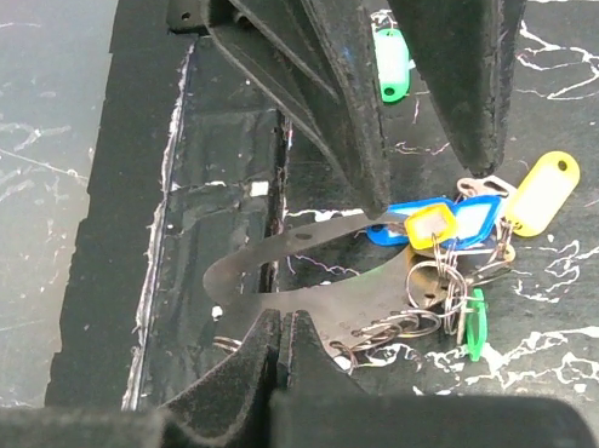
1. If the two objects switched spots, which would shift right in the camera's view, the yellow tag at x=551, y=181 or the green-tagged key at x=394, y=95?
The green-tagged key.
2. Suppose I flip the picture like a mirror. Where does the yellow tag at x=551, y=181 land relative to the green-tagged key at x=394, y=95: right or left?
Left.
